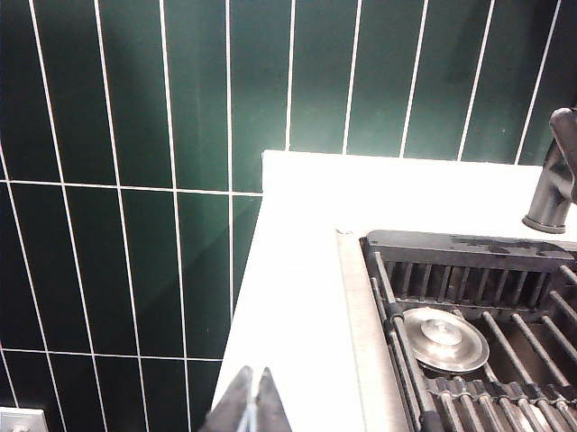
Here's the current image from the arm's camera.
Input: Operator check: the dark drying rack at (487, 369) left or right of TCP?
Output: Right.
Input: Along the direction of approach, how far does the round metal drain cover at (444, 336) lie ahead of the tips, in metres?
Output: ~0.217m.
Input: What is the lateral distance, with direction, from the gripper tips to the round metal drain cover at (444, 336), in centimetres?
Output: 14.4cm right.
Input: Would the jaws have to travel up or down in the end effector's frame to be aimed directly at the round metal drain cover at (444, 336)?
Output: Down.
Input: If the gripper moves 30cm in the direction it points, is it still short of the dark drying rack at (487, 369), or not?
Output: No.
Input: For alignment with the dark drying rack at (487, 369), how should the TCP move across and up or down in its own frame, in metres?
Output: 0.177m right, then 0.217m down.
